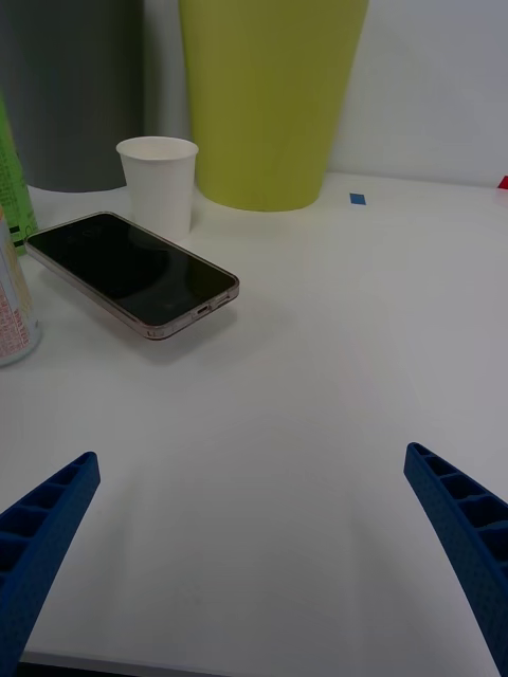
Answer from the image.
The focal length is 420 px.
closest between the surface at <344, 221> and the can at <16, 312>: can at <16, 312>
the surface at <204, 468> distance from viewpoint (centimetres): 21.4
depth reading for the surface at <89, 381> (centimetres): 25.5
the surface at <336, 635> camera distance (centimetres): 16.0
distance the can at <16, 312> to the surface at <344, 221> (centimetres): 35.8
